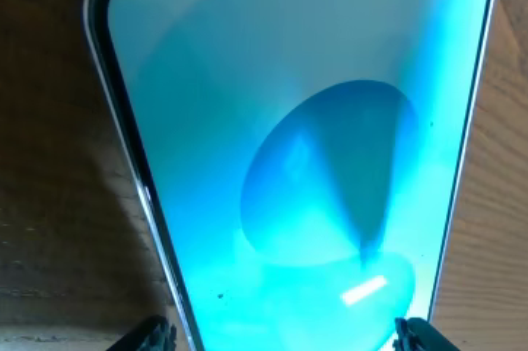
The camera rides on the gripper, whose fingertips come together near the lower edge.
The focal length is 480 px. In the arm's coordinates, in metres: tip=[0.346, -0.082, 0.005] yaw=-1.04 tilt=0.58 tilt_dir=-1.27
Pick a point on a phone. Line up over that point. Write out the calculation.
Phone: at (286, 29)
Spot straight below the gripper: (257, 318)
Gap right in the picture ≈ 0.005 m
Gap up in the picture ≈ 0.061 m
Picture right, in the arm's axes = (cos(yaw), sin(yaw)) = (cos(-1.04), sin(-1.04)) = (0.506, -0.862)
Picture up, in the arm's axes = (-sin(yaw), cos(yaw)) = (0.862, 0.506)
Move = gap right × picture right + gap up × picture up = 0.005 × (0.506, -0.862) + 0.061 × (0.862, 0.506) = (0.055, 0.027) m
New position = tip + move = (0.346, -0.082) + (0.055, 0.027) = (0.401, -0.055) m
Distance to move = √(0.055² + 0.027²) = 0.061 m
Lined up before moving (within 0.02 m)? 0.061 ≥ 0.02, so no
